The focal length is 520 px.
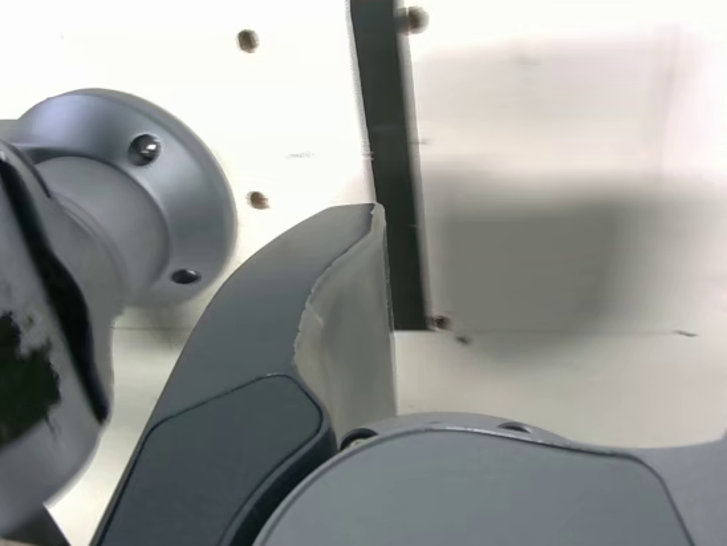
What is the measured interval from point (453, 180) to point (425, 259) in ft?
0.132

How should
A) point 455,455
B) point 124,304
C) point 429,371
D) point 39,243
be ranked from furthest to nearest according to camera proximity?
point 429,371
point 124,304
point 39,243
point 455,455

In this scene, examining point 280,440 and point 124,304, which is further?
point 124,304

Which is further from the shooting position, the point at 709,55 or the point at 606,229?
the point at 606,229

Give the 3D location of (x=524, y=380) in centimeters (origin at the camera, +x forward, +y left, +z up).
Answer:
(26.2, -8.2, -5.5)

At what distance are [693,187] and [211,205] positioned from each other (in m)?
0.197

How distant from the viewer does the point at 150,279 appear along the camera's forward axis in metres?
0.225

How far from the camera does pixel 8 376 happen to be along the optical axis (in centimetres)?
15.5

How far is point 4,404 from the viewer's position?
0.156 metres

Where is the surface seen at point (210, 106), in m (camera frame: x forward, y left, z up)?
(0.213, 0.063, 0.069)

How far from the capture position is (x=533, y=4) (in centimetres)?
17.4

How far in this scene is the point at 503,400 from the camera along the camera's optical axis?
27.2 cm

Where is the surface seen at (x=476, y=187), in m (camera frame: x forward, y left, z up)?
(0.213, -0.047, 0.035)

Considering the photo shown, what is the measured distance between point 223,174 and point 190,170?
0.61 inches

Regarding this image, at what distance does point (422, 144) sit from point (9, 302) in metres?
0.150

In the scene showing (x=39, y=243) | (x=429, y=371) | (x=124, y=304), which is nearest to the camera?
(x=39, y=243)

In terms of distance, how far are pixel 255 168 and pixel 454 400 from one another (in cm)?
15.7

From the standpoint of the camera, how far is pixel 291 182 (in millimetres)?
225

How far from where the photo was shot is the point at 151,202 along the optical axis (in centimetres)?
21.4

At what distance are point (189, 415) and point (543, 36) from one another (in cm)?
17.2

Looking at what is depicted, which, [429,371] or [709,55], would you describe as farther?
[429,371]

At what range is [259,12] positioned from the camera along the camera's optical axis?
0.625 ft

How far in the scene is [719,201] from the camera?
199mm
